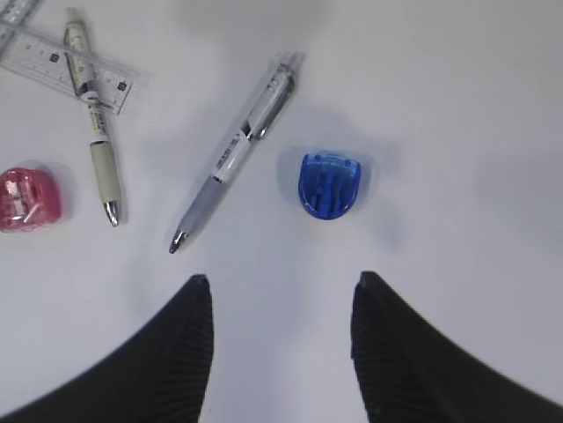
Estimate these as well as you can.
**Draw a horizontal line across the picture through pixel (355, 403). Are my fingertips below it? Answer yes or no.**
No.

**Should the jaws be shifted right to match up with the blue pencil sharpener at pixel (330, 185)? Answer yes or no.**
Yes.

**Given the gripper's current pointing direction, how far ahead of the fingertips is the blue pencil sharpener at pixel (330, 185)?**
138 millimetres from the fingertips.

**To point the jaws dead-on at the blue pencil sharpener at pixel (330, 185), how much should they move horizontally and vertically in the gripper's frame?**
You'd move 34 millimetres to the right and 29 millimetres down.

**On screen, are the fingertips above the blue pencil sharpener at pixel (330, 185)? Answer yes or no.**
No.

